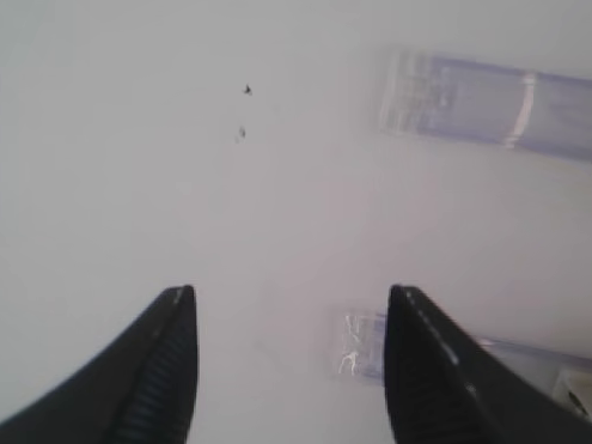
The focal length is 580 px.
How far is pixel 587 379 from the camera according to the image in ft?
0.945

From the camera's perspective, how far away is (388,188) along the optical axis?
0.909 feet

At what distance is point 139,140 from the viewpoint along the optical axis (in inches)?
11.14

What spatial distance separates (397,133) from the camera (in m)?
0.268

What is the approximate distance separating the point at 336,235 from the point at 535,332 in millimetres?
106

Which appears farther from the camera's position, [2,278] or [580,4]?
[2,278]

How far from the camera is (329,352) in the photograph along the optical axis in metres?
0.309

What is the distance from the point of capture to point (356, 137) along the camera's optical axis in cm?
27.0

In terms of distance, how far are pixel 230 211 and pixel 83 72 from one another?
97 millimetres

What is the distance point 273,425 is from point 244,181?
137 mm

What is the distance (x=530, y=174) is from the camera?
26.8 centimetres

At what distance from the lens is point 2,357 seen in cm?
33.3

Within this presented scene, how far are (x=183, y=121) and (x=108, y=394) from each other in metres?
0.212

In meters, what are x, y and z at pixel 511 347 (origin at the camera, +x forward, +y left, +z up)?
(0.296, -0.105, -0.061)

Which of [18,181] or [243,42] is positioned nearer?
[243,42]

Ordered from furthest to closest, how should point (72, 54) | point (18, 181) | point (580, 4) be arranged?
point (18, 181), point (72, 54), point (580, 4)

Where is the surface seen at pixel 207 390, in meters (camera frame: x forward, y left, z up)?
(0.325, 0.048, -0.090)

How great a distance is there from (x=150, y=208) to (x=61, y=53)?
0.280 feet

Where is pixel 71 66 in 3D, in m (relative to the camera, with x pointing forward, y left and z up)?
(0.274, 0.107, 0.074)

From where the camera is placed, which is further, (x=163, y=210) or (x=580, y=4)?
(x=163, y=210)

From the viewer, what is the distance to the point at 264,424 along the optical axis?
328 millimetres

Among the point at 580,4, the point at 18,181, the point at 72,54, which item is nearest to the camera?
the point at 580,4

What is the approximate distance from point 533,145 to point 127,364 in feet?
0.741
